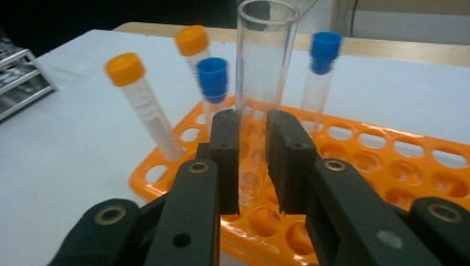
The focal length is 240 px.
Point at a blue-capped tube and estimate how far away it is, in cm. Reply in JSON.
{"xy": [327, 40], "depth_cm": 12.7}
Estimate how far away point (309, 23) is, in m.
2.037
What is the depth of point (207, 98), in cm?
12.6
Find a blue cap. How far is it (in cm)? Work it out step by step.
Pixel: (213, 68)
Edge pixels: (212, 58), (212, 102)
Span in the image = 102 - 58 = 44 px
Physical span ~ 2.3 cm
Distance = focal length * physical span / span in the image = 240 * 2.3 / 44 = 12.5 cm
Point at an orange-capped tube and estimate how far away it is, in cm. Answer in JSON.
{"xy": [124, 69], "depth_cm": 13.4}
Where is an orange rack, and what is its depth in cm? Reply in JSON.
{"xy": [414, 166], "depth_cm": 15.3}
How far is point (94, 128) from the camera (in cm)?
31.4
